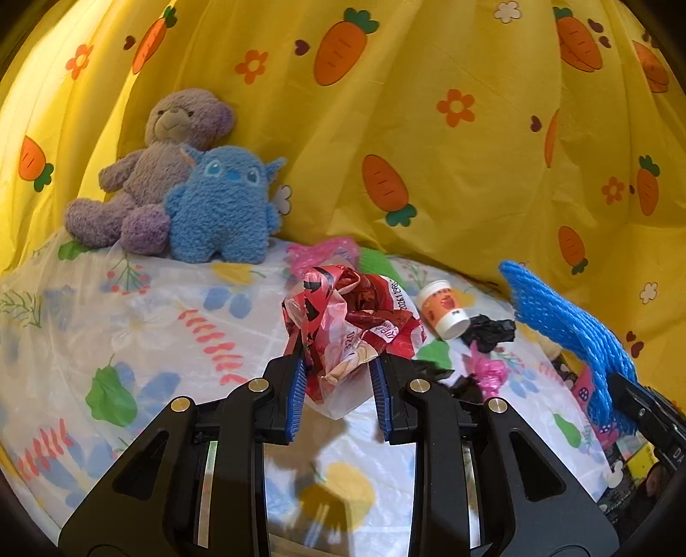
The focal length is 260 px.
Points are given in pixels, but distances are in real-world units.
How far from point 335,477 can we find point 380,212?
488mm

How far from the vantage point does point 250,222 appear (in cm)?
38.8

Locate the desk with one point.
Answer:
(129,309)

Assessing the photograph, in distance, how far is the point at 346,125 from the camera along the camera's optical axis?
1.187 ft

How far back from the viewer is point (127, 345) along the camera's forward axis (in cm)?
20.3

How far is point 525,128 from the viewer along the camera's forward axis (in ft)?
1.087

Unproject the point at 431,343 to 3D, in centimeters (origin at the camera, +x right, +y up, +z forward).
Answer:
(14.1, -10.8, 37.3)

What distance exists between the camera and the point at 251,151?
0.439m

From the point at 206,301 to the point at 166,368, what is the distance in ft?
0.389

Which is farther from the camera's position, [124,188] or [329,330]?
[124,188]

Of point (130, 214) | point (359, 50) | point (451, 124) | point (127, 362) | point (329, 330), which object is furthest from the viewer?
point (451, 124)

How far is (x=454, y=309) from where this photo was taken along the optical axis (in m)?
0.371

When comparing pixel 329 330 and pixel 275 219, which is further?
pixel 275 219

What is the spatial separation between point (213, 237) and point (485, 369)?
0.427 m

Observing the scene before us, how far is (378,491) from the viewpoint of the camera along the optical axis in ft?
0.538

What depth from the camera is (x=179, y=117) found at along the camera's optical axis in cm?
36.0

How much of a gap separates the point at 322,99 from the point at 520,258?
51.5 centimetres

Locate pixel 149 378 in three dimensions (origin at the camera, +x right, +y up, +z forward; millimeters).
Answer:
(-183, -102, 187)
